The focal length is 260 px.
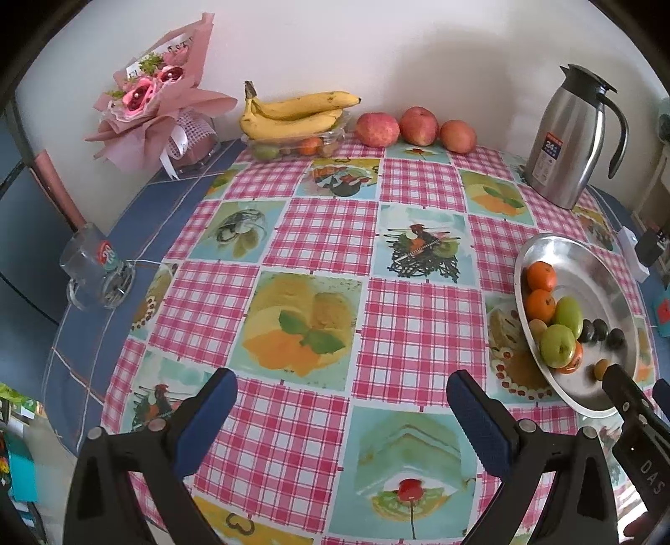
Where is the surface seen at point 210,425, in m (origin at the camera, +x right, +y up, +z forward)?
(-0.046, -0.047, 0.075)

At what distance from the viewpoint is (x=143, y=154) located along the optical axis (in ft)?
1.07

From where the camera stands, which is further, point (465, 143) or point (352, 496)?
point (465, 143)

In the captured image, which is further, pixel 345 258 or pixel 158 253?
pixel 158 253

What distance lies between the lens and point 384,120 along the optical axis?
37.5cm

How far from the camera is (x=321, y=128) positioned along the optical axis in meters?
0.37

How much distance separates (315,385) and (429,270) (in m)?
0.17

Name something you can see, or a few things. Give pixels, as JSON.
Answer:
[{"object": "pink bouquet", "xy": [155, 105]}, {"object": "round steel plate", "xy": [612, 289]}, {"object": "steel thermos jug", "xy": [570, 134]}, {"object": "glass mug", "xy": [94, 273]}]

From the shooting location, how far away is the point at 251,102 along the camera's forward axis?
360 millimetres

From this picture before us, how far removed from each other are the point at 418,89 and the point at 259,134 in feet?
1.03

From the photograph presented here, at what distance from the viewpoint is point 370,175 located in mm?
365

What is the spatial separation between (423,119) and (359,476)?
0.53 meters

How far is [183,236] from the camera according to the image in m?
0.34

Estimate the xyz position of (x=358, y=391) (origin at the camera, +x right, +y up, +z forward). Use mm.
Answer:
(16, -83, 211)

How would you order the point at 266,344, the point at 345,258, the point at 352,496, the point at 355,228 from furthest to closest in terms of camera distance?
1. the point at 355,228
2. the point at 345,258
3. the point at 266,344
4. the point at 352,496

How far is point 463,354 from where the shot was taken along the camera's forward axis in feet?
0.72

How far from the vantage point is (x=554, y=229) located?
0.953 feet

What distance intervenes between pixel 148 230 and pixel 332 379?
0.42 m
